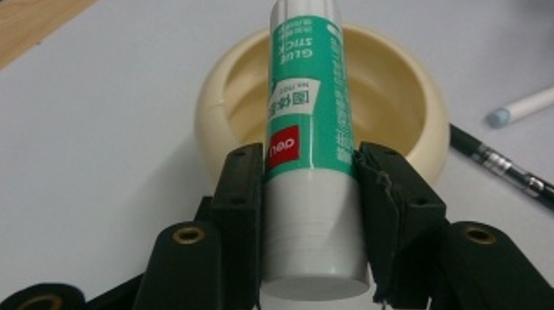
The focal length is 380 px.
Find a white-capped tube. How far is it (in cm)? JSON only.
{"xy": [314, 262], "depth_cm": 7.4}
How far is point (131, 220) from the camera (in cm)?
22.1
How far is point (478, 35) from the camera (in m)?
0.306
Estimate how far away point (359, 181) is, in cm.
8.6
